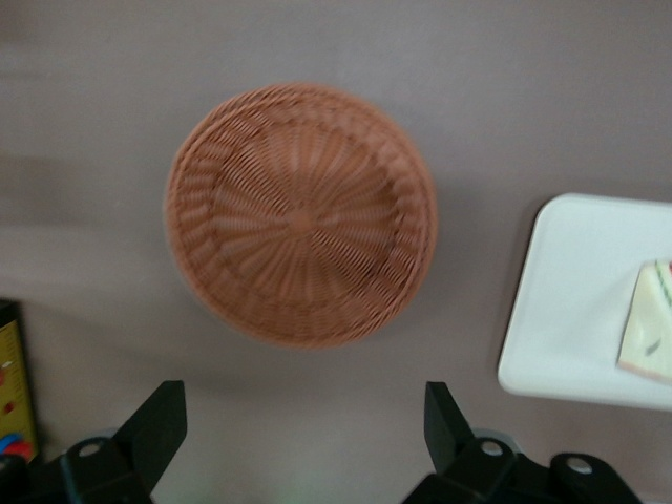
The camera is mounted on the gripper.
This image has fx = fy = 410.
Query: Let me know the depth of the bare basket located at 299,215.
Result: Roughly 480mm.
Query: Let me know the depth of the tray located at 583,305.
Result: Roughly 505mm.
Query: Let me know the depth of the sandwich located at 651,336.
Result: Roughly 487mm.
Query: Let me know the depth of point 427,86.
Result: Roughly 437mm.
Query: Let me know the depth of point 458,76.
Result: Roughly 432mm.
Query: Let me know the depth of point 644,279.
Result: Roughly 486mm.
